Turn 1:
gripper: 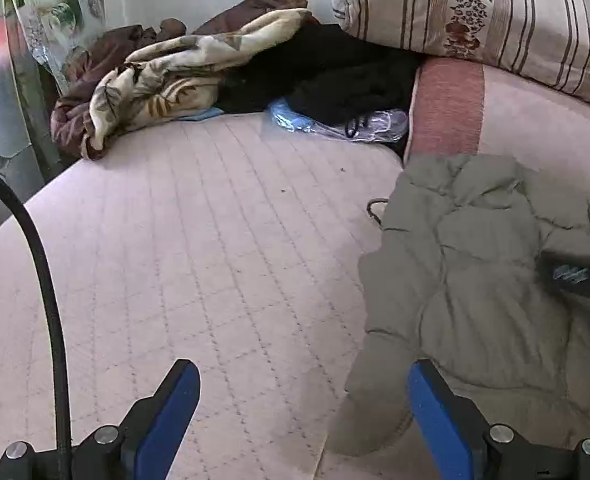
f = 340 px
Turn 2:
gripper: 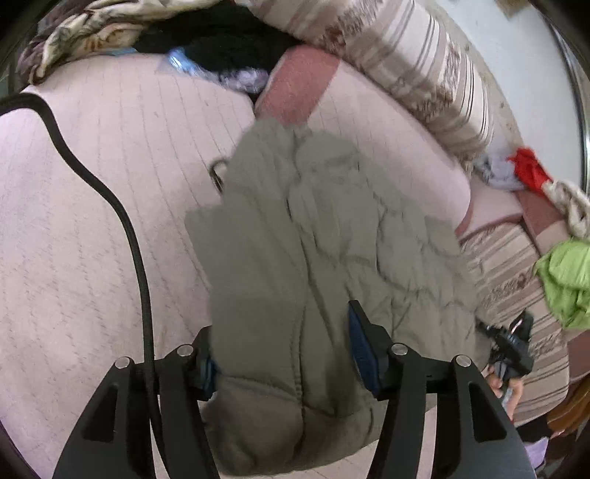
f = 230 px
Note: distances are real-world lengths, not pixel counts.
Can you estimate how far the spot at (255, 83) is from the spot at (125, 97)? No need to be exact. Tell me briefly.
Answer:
Around 11 in.
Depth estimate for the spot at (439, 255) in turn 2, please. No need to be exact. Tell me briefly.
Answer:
The depth is 11 in.
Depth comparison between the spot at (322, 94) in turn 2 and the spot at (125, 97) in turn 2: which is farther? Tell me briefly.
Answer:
The spot at (322, 94) in turn 2 is further away.
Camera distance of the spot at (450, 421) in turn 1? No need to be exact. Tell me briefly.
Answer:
Close to 3 in.
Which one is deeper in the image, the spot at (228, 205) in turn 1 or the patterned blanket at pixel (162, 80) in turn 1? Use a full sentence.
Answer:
The patterned blanket at pixel (162, 80) in turn 1 is the more distant one.
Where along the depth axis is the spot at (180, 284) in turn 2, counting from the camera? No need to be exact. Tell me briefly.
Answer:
Roughly 7 in.
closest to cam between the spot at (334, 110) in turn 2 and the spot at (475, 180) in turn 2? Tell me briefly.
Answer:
It's the spot at (334, 110) in turn 2.
